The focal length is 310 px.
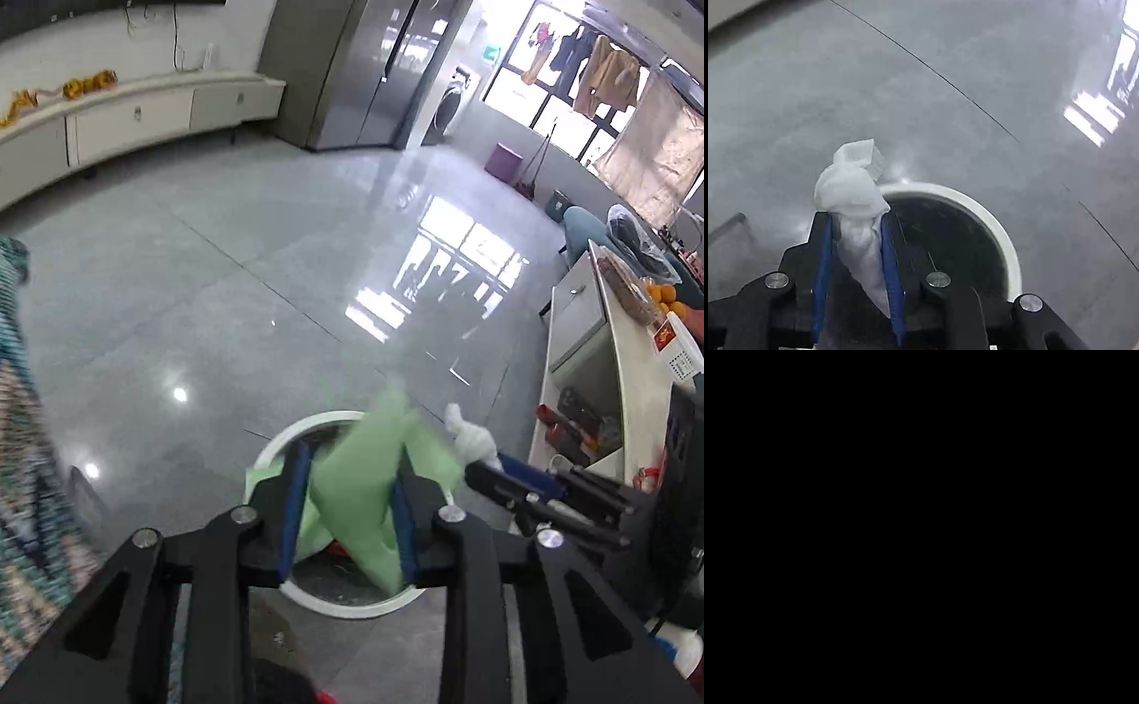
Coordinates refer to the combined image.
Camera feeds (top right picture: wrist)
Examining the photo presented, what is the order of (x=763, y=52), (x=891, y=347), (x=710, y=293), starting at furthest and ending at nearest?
1. (x=763, y=52)
2. (x=710, y=293)
3. (x=891, y=347)

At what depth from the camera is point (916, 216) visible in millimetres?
399

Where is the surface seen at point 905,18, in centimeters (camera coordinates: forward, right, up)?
(109.6, -5.1, 61.0)

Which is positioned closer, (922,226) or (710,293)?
(922,226)

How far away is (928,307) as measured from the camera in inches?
3.12

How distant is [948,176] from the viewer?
699 millimetres

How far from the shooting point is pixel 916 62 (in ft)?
3.047

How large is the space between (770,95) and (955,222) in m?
0.840

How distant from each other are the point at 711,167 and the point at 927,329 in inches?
37.11

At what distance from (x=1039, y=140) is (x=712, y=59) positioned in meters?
1.431

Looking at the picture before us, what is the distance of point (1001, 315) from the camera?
0.078 m

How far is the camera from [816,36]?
1.096 meters

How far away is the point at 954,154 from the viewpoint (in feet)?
2.392

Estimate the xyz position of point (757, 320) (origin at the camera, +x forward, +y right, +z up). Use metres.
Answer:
(0.059, -0.037, -0.036)

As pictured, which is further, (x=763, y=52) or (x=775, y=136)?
(x=763, y=52)

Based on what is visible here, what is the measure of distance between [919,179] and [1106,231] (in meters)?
0.455

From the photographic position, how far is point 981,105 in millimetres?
807
